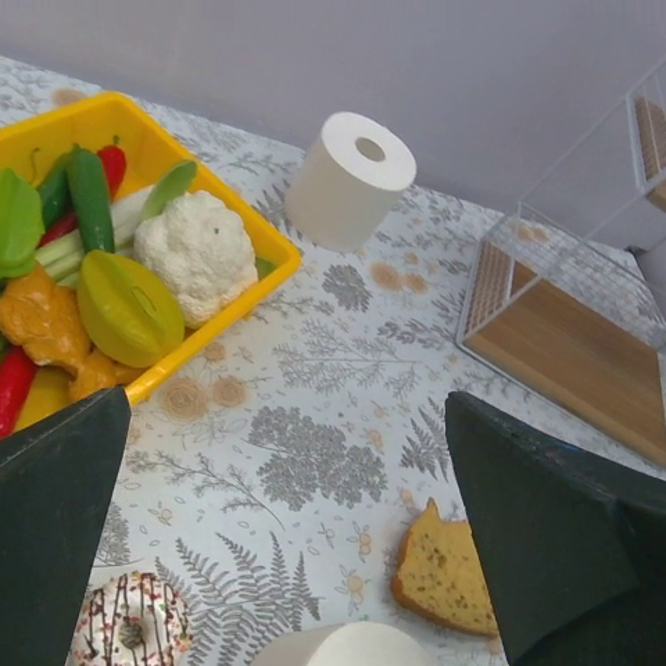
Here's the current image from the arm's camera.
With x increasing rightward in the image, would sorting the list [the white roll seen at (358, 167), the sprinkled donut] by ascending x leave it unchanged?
no
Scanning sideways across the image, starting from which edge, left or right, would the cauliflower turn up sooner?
left
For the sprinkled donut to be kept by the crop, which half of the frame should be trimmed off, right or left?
right
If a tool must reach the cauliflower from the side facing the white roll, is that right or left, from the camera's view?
right
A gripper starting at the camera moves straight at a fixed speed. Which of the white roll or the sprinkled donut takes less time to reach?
the sprinkled donut
